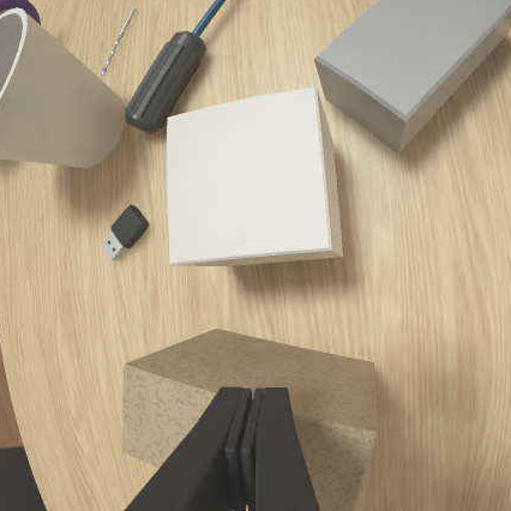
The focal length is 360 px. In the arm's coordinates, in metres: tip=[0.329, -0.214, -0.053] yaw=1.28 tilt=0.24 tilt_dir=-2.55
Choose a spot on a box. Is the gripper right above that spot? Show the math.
Box: at (253, 362)
Spot straight below the gripper: (260, 414)
Offset right in the picture ~ -0.013 m
Offset up in the picture ~ 0.005 m
Picture right, in the arm's axes = (cos(yaw), sin(yaw)) = (cos(1.28), sin(1.28)) = (0.287, 0.958)
Picture up, in the arm's axes = (-sin(yaw), cos(yaw)) = (-0.958, 0.287)
Move = offset right * picture right + offset up * picture up = -0.013 * (0.287, 0.958) + 0.005 * (-0.958, 0.287) = (-0.009, -0.011) m
Goal = tip + move = (0.329, -0.214) + (-0.009, -0.011) = (0.320, -0.225) m
Distance to move = sqrt((-0.009)**2 + (-0.011)**2) = 0.014 m
Lined up (within 0.02 m)? 0.014 < 0.02, so yes
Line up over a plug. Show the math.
Plug: at (125, 233)
Spot straight below the gripper: (260, 414)
Offset right in the picture ~ -0.092 m
Offset up in the picture ~ 0.059 m
Picture right, in the arm's axes = (cos(yaw), sin(yaw)) = (cos(1.28), sin(1.28)) = (0.287, 0.958)
Picture up, in the arm's axes = (-sin(yaw), cos(yaw)) = (-0.958, 0.287)
Move = offset right * picture right + offset up * picture up = -0.092 * (0.287, 0.958) + 0.059 * (-0.958, 0.287) = (-0.083, -0.071) m
Goal = tip + move = (0.329, -0.214) + (-0.083, -0.071) = (0.246, -0.285) m
Distance to move = sqrt((-0.083)**2 + (-0.071)**2) = 0.109 m
Lined up to begin with (within 0.02 m)? 0.109 >= 0.02, so no
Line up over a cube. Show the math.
Cube: at (252, 182)
Spot straight below the gripper: (260, 414)
Offset right in the picture ~ -0.007 m
Offset up in the picture ~ 0.066 m
Picture right, in the arm's axes = (cos(yaw), sin(yaw)) = (cos(1.28), sin(1.28)) = (0.287, 0.958)
Picture up, in the arm's axes = (-sin(yaw), cos(yaw)) = (-0.958, 0.287)
Move = offset right * picture right + offset up * picture up = -0.007 * (0.287, 0.958) + 0.066 * (-0.958, 0.287) = (-0.065, 0.012) m
Goal = tip + move = (0.329, -0.214) + (-0.065, 0.012) = (0.264, -0.202) m
Distance to move = sqrt((-0.065)**2 + 0.012**2) = 0.066 m
Lined up to begin with (within 0.02 m)? 0.066 >= 0.02, so no
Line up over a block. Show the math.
Block: at (416, 48)
Spot straight below the gripper: (260, 414)
Offset right in the picture ~ 0.050 m
Offset up in the picture ~ 0.122 m
Picture right, in the arm's axes = (cos(yaw), sin(yaw)) = (cos(1.28), sin(1.28)) = (0.287, 0.958)
Picture up, in the arm's axes = (-sin(yaw), cos(yaw)) = (-0.958, 0.287)
Move = offset right * picture right + offset up * picture up = 0.050 * (0.287, 0.958) + 0.122 * (-0.958, 0.287) = (-0.103, 0.083) m
Goal = tip + move = (0.329, -0.214) + (-0.103, 0.083) = (0.226, -0.131) m
Distance to move = sqrt((-0.103)**2 + 0.083**2) = 0.132 m
Lined up to begin with (within 0.02 m)? 0.132 >= 0.02, so no
